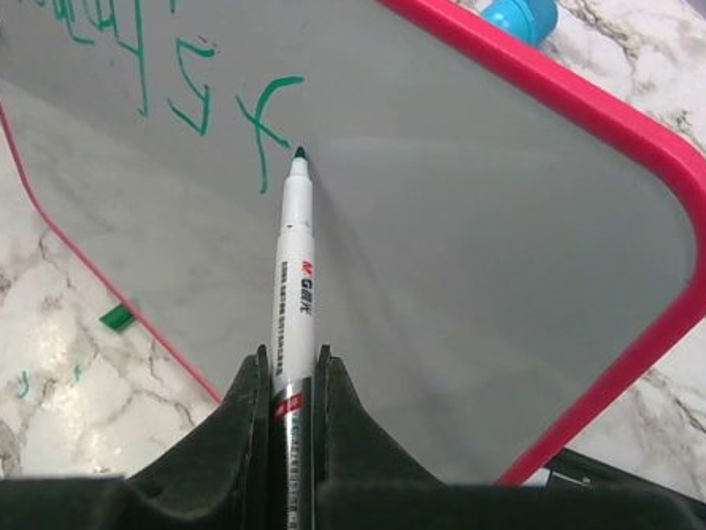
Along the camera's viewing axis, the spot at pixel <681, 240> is 11.7cm out.
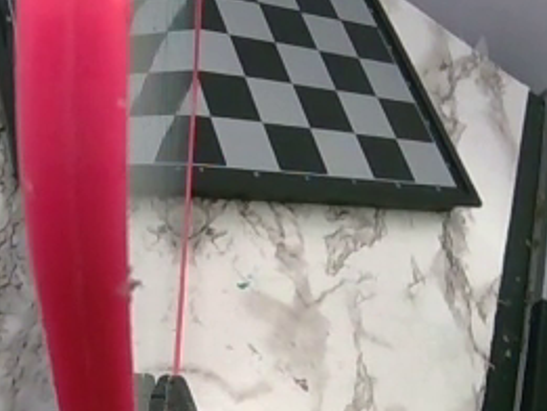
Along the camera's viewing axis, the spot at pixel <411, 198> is 53.9cm out.
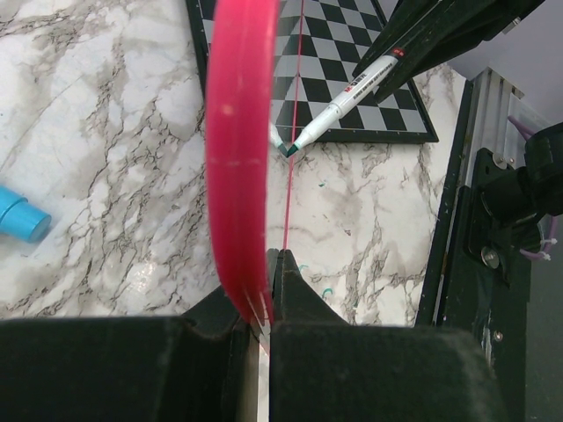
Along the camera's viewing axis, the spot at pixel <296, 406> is 2.9cm out.
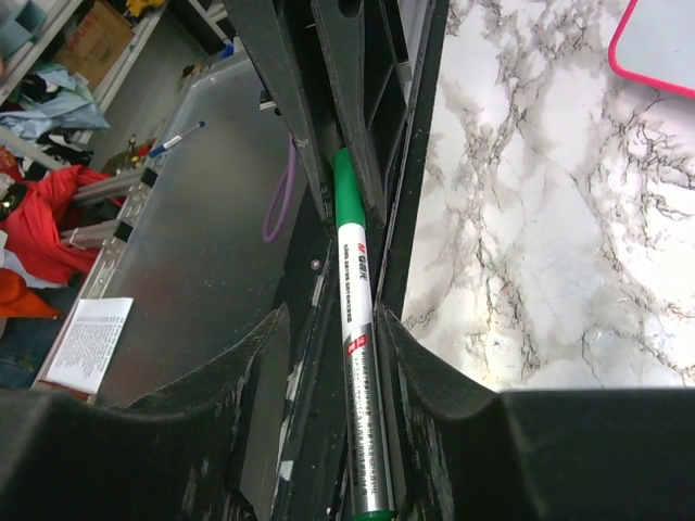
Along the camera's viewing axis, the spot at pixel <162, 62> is 239.6cm out.
